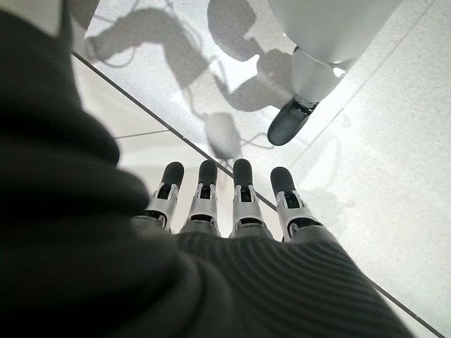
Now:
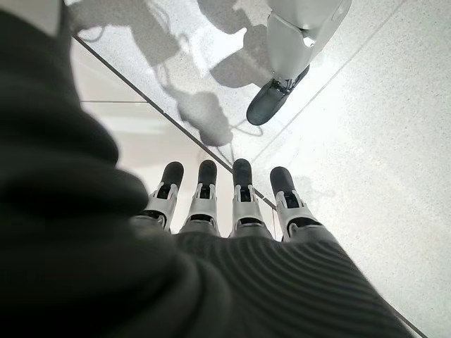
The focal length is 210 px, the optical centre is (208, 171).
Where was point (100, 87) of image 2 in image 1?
[124, 119]
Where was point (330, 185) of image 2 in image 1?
[362, 204]
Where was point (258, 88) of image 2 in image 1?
[278, 109]
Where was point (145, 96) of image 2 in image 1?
[165, 123]
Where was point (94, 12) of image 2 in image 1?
[115, 48]
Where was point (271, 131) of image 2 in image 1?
[294, 151]
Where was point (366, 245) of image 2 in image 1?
[406, 268]
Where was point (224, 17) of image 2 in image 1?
[240, 43]
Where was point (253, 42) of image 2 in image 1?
[268, 66]
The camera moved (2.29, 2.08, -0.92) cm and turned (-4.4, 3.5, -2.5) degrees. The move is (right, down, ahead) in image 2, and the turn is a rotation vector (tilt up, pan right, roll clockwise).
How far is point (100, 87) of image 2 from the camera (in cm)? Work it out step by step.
In image 1: (124, 119)
Lens distortion: small
Without the rotation = (124, 119) rotated by (4.4, -3.5, 2.5) degrees = (109, 96)
Disparity in x = 109 − 100 = 9 px, too small to triangulate
Depth by eye ≈ 41.2 cm
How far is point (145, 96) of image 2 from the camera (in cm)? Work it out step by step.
In image 1: (165, 123)
Lens distortion: small
Without the rotation = (165, 123) rotated by (4.4, -3.5, 2.5) degrees = (153, 103)
Disparity in x = 153 − 145 = 8 px, too small to triangulate
Depth by eye ≈ 57.7 cm
